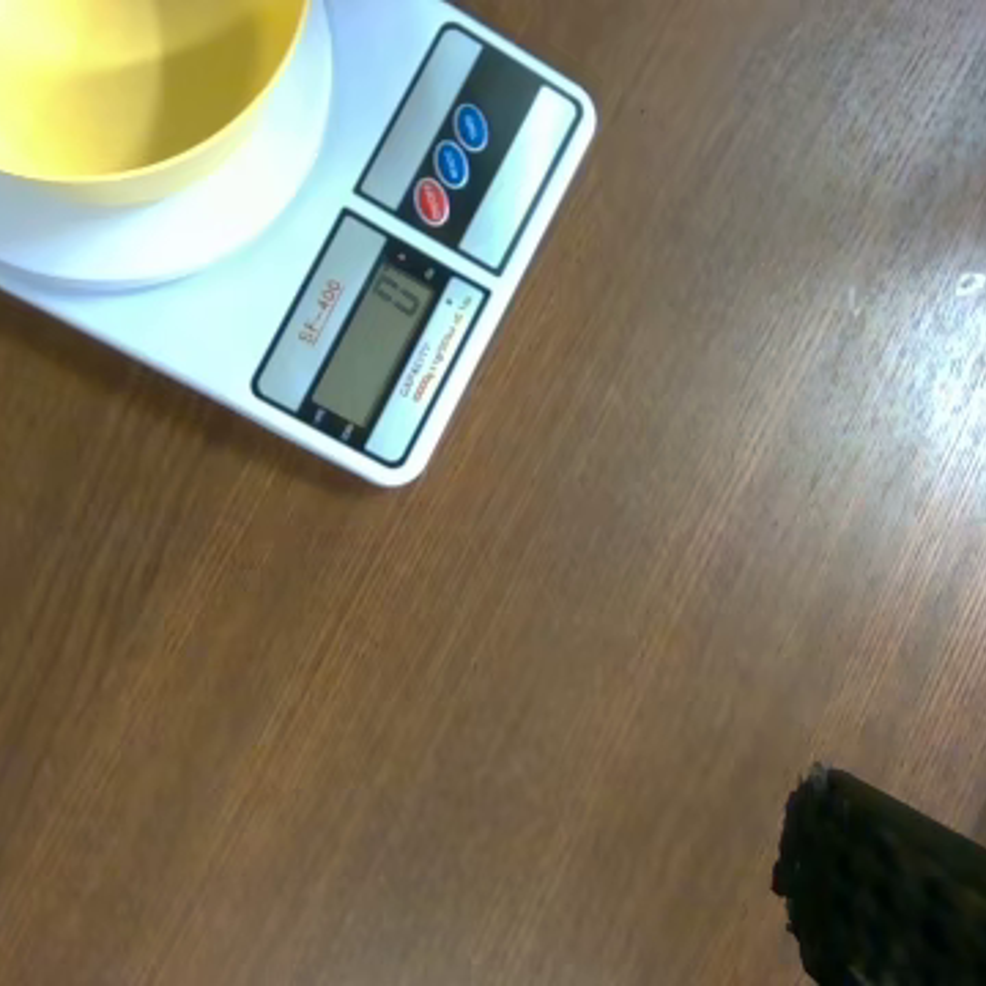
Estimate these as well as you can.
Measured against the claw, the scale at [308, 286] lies left.
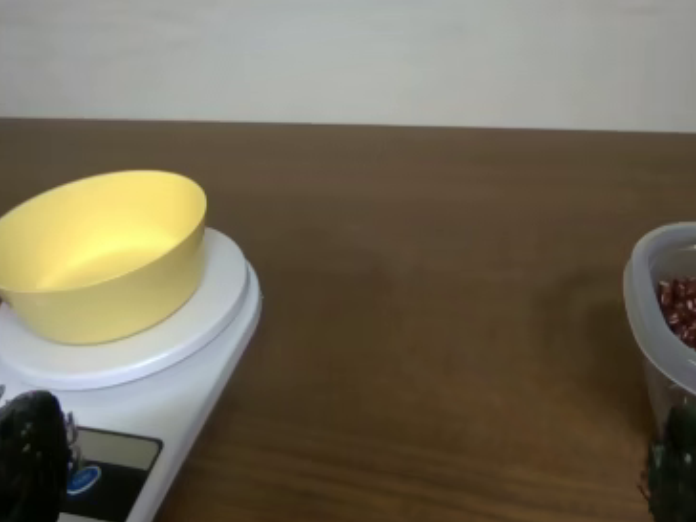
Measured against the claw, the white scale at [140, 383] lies left.
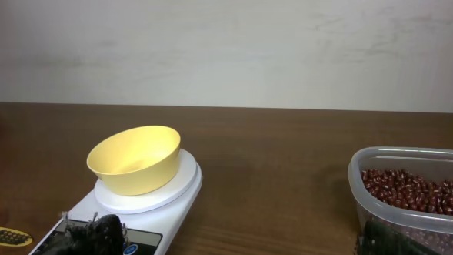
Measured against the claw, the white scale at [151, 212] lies left.
